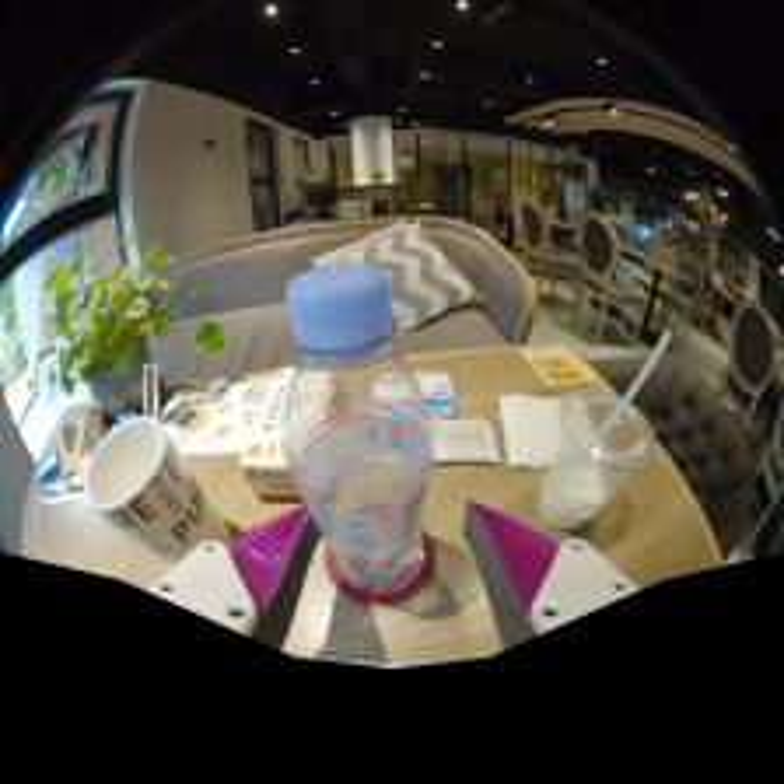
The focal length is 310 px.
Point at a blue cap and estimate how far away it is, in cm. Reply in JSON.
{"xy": [341, 309], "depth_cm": 8.0}
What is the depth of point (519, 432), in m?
0.331
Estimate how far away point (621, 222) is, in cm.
420.2
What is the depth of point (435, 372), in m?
0.398
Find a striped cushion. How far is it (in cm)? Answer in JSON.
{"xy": [421, 267], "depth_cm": 102.9}
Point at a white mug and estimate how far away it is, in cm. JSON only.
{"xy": [148, 484], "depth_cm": 13.0}
